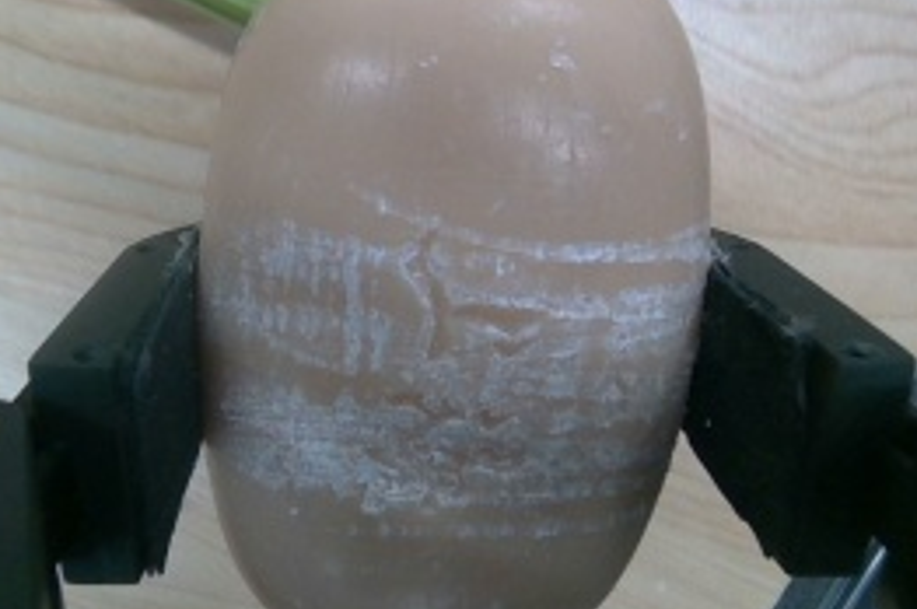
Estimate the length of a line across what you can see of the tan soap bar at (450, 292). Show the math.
Actual span ≈ 5.4 cm
Edge pixels: (201, 292), (698, 292)
Span in the image = 698 − 201 = 497 px
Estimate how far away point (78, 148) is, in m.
0.151
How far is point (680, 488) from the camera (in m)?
0.171
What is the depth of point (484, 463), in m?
0.077
